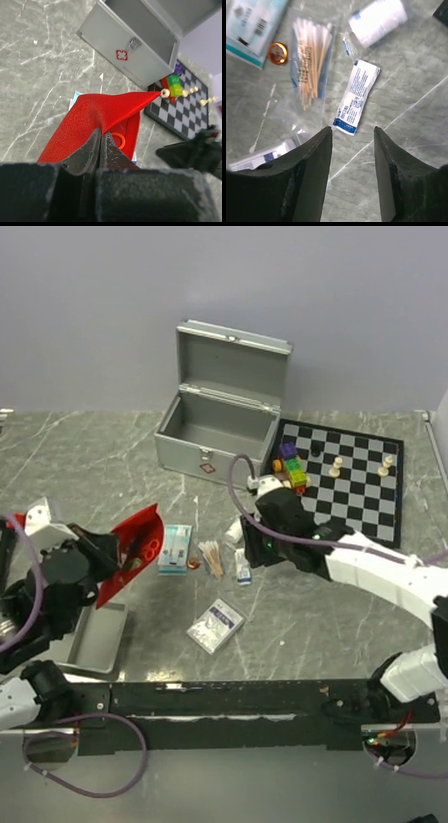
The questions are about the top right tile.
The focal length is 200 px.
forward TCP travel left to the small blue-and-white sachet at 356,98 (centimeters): 6.7
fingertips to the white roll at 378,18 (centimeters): 11.0
